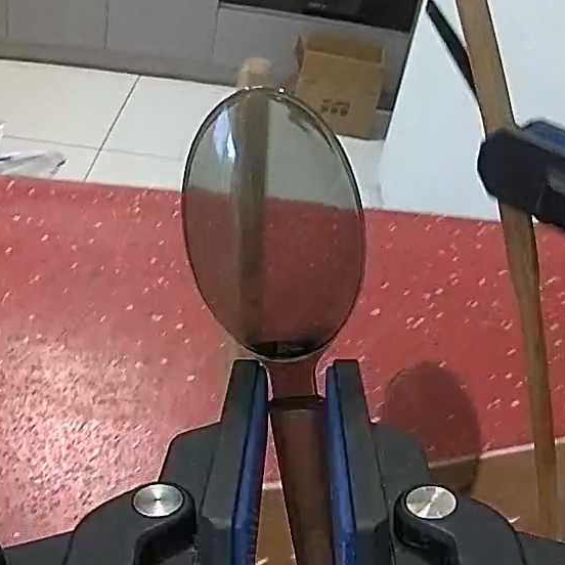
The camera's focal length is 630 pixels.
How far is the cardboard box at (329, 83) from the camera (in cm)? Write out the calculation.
Physical span ≈ 25.3 cm
Endpoints: (293, 77), (381, 92)
Apparent span = sqrt((381 - 293)^2 + (92 - 77)^2) = 89 px
Depth = focal length * physical span / apparent span = 630 * 25.3 / 89 = 179.1 cm
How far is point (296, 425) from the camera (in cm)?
10.9
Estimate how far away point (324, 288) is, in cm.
11.2
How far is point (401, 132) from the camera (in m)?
1.41
